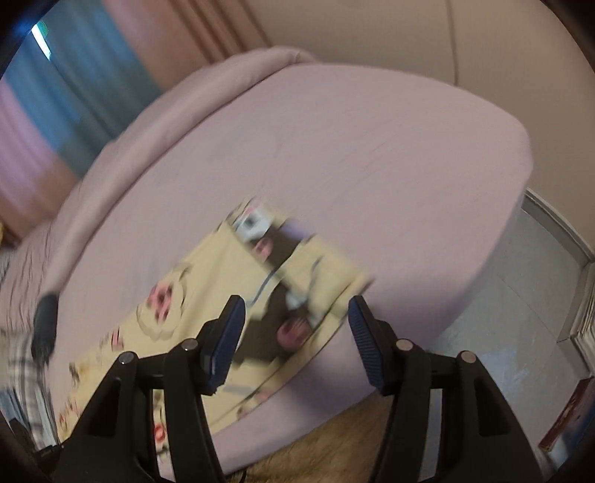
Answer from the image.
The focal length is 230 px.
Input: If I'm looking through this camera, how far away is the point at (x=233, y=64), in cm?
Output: Roughly 53.6 cm from the viewpoint.
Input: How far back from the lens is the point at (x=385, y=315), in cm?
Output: Close to 14.7 cm.
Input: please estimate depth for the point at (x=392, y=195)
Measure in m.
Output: Approximately 0.192 m.
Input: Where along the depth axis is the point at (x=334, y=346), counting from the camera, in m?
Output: 0.149 m, roughly.
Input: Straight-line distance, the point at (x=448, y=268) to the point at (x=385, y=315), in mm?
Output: My estimate is 61 mm.
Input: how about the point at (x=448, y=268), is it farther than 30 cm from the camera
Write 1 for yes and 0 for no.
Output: 0
